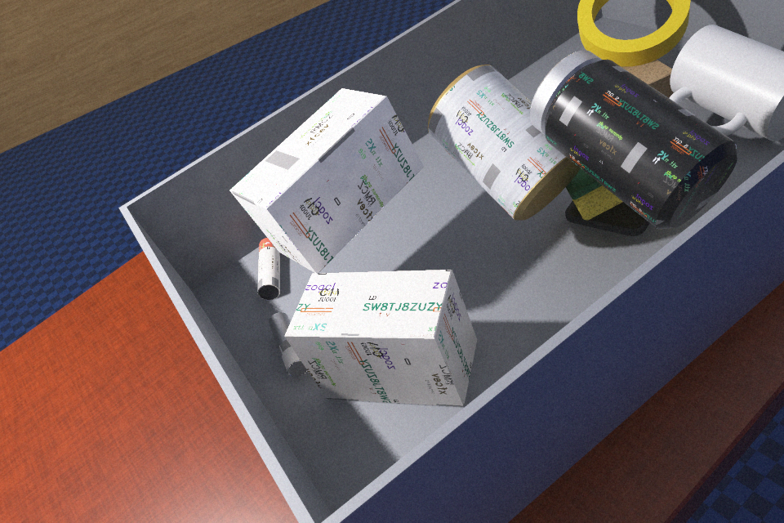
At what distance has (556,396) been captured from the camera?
36.1 cm

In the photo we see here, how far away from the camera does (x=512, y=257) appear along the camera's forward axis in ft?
1.82

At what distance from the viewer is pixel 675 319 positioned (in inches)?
15.61

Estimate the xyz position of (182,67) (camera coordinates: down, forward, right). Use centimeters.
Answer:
(-90.8, 301.4, -98.0)

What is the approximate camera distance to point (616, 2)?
2.502 ft

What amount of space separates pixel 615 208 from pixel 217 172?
0.37m

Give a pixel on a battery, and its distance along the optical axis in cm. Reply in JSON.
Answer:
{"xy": [269, 270], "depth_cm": 61.4}

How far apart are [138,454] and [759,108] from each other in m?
0.58

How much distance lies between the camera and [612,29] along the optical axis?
2.520ft

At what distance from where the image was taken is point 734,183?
536 mm

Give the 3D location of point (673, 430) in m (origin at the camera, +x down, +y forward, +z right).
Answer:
(0.107, 0.410, 0.179)

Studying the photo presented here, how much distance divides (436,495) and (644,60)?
48.5 centimetres

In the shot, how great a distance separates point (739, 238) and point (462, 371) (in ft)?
0.66

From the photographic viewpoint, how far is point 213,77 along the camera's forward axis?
283.1cm

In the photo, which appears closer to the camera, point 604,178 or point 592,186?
point 604,178

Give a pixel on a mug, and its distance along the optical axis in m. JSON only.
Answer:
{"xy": [732, 80], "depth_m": 0.538}

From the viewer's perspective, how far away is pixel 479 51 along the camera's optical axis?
71.9cm

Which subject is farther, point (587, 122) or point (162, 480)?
point (162, 480)

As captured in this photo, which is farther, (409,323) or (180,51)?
(180,51)
